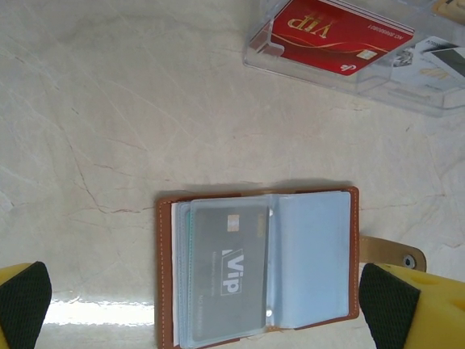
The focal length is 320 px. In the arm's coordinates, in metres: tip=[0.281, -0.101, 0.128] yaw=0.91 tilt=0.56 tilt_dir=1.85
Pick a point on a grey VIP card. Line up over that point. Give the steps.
Grey VIP card: at (227, 273)
Going straight down, the gripper lands at: (140, 216)
Gap right in the image: about 0.054 m
Gap up in the image: about -0.040 m
Image right, in the arm's axes = (cos(yaw), sin(yaw)) = (cos(0.91), sin(0.91)) = (0.614, 0.790)
Image up, in the arm's axes = (-sin(yaw), cos(yaw)) = (-0.790, 0.614)
Move = gap right * image right + gap up * image up = 0.054 * (0.614, 0.790) + (-0.040) * (-0.790, 0.614) = (0.065, 0.018) m
Target = tip + move = (0.281, -0.101) + (0.065, 0.018) = (0.346, -0.083) m
Distance to move = sqrt(0.065^2 + 0.018^2) = 0.067 m
Lined up before the move (within 0.02 m)? 0.067 >= 0.02, so no
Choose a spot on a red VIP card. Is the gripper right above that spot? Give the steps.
Red VIP card: at (332, 32)
Going straight down, the gripper lands at: (140, 216)
Gap right in the image: about 0.112 m
Gap up in the image: about 0.112 m
Image right, in the arm's axes = (cos(yaw), sin(yaw)) = (cos(0.91), sin(0.91)) = (0.614, 0.790)
Image up, in the arm's axes = (-sin(yaw), cos(yaw)) = (-0.790, 0.614)
Move = gap right * image right + gap up * image up = 0.112 * (0.614, 0.790) + 0.112 * (-0.790, 0.614) = (-0.020, 0.157) m
Target = tip + move = (0.281, -0.101) + (-0.020, 0.157) = (0.261, 0.056) m
Distance to move = sqrt((-0.020)^2 + 0.157^2) = 0.158 m
Lined up (within 0.02 m)? 0.158 >= 0.02, so no
